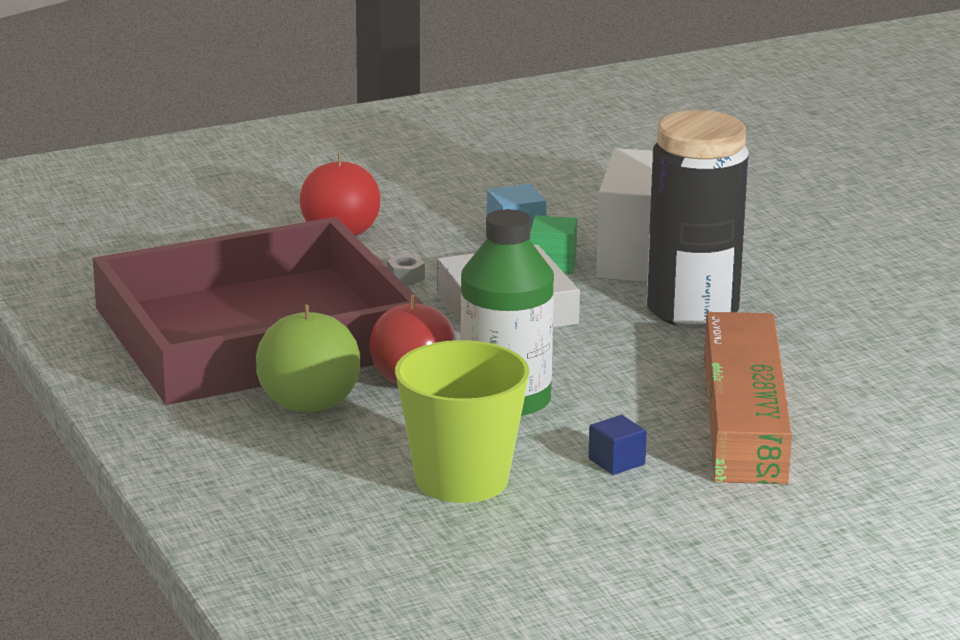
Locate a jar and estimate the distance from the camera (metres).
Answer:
(696, 217), 1.736 metres

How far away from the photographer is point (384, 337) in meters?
1.665

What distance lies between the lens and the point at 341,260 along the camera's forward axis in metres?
1.840

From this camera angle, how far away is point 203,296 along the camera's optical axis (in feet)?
5.958

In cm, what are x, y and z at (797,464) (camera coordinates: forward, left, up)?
(159.4, -21.0, -9.5)

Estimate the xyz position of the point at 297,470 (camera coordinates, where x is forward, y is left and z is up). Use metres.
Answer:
(1.582, 0.120, -0.099)

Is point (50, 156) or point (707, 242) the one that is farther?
point (50, 156)

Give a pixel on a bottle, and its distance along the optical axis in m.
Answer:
(512, 300), 1.614 m

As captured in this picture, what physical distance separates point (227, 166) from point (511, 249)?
1.671ft

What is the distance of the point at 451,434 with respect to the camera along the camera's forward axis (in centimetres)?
151.5

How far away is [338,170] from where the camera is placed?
6.226 ft

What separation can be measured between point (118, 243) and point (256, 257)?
14.0cm

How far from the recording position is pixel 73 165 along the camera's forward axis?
205.9 cm

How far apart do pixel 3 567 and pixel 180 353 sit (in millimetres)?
1514

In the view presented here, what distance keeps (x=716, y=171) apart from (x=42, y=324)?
505mm

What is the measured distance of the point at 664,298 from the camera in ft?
5.818

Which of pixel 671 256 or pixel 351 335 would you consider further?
pixel 671 256

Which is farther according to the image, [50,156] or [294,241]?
[50,156]

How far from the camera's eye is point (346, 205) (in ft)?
6.192
